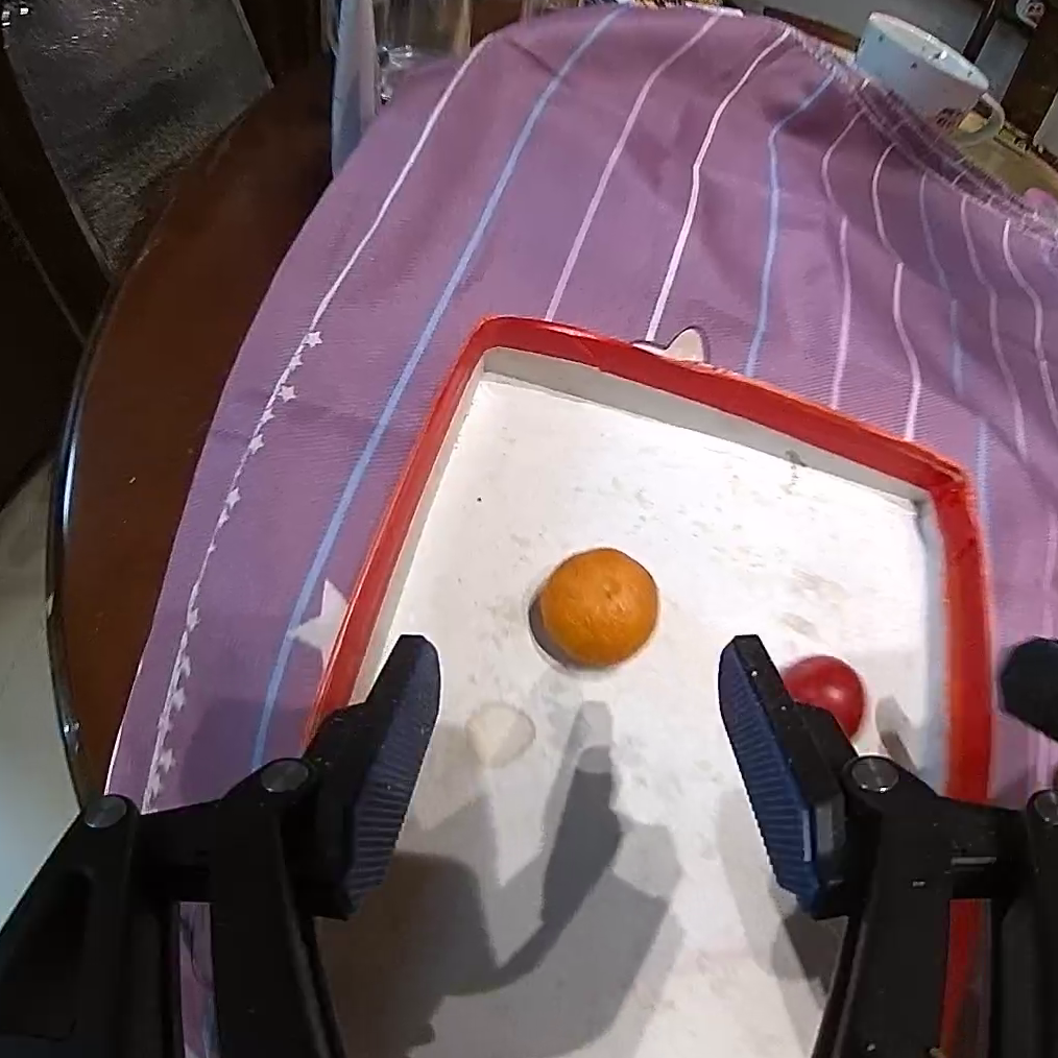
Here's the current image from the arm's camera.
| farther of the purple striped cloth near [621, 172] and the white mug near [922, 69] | white mug |
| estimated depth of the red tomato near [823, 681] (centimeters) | 17.3 |
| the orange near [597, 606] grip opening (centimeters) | 3.3 |
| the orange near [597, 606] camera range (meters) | 0.175 |
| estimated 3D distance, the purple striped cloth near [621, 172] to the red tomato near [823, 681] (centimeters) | 22.5 |
